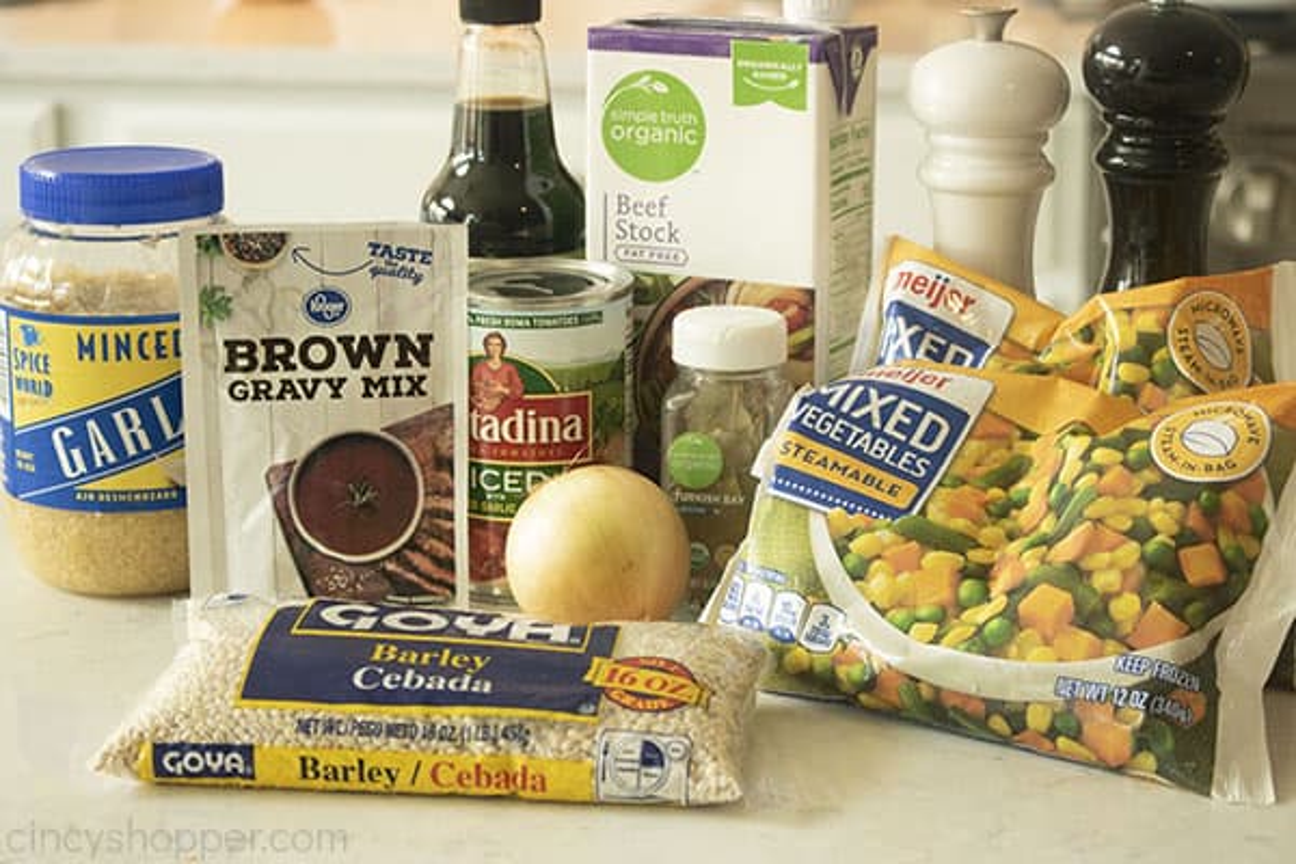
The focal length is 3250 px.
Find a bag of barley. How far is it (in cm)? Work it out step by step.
Pixel: (443, 707)
Endpoints: (145, 700), (748, 707)
Apparent size = sqrt((748 - 145)^2 + (707 - 700)^2) = 603 px
True size: about 18.6 cm
Depth = focal length * true size / apparent size = 3250 * 18.6 / 603 = 100.2 cm
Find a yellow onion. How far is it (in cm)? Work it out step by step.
Pixel: (597, 549)
Endpoints: (506, 547), (687, 551)
Apparent size = sqrt((687 - 506)^2 + (551 - 547)^2) = 181 px
True size: about 6.1 cm
Depth = focal length * true size / apparent size = 3250 * 6.1 / 181 = 109.5 cm
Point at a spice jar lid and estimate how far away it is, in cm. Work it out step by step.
Pixel: (122, 184)
Endpoints: (20, 186), (223, 184)
Apparent size = sqrt((223 - 20)^2 + (186 - 184)^2) = 203 px
True size: about 7.0 cm
Depth = focal length * true size / apparent size = 3250 * 7.0 / 203 = 112.1 cm
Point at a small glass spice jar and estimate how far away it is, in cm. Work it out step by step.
Pixel: (720, 426)
Endpoints: (696, 610), (735, 307)
Apparent size = sqrt((735 - 696)^2 + (610 - 307)^2) = 305 px
True size: about 10.5 cm
Depth = focal length * true size / apparent size = 3250 * 10.5 / 305 = 111.9 cm
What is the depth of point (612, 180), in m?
1.149
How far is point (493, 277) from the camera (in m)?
1.131
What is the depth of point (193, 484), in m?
1.111
